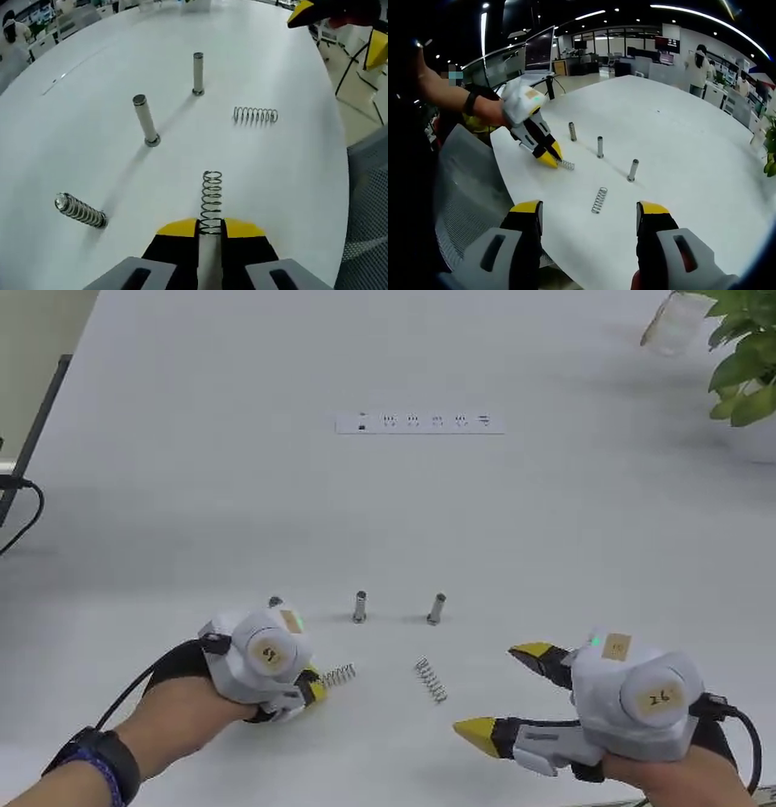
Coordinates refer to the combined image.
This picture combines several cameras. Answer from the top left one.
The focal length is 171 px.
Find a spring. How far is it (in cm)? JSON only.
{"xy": [211, 196], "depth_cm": 14.2}
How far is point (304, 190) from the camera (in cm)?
14.8
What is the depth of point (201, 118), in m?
0.196
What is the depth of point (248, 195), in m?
0.144
